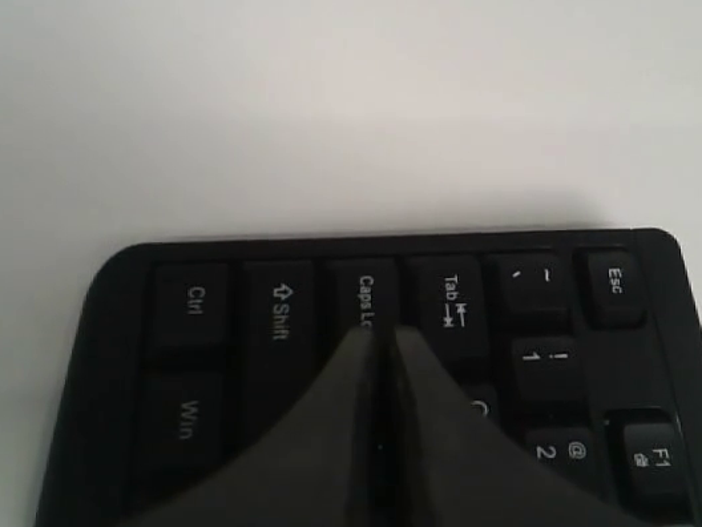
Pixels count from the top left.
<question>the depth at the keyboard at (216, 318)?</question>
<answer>5.6 inches.</answer>
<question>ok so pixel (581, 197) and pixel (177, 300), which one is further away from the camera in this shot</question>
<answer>Pixel (581, 197).</answer>
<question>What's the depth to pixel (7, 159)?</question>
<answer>6.8 inches.</answer>
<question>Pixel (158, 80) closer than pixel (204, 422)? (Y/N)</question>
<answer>N.</answer>
